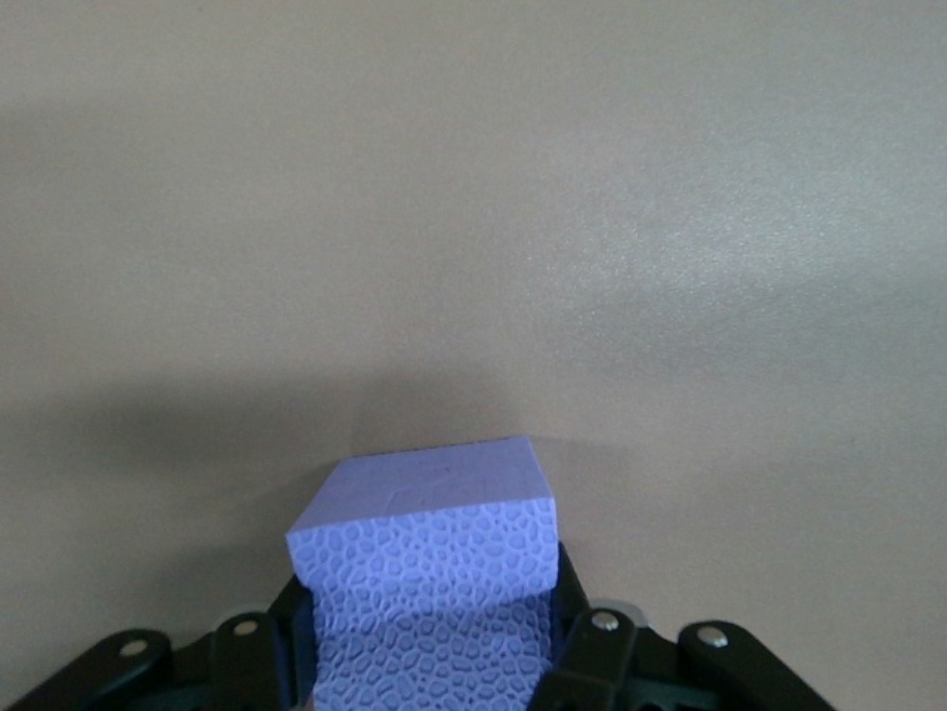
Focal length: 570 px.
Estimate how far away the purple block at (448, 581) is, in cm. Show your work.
True span ≈ 5.3 cm
Edges: (315, 598), (556, 568)
Span in pixels = √((556 − 315)² + (598 − 568)²) = 243 px
Distance = focal length × true span ÷ span in pixels = 570 × 5.3 ÷ 243 = 12.4 cm
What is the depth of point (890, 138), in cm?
18.1
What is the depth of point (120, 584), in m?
0.191
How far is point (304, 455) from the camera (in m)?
0.188
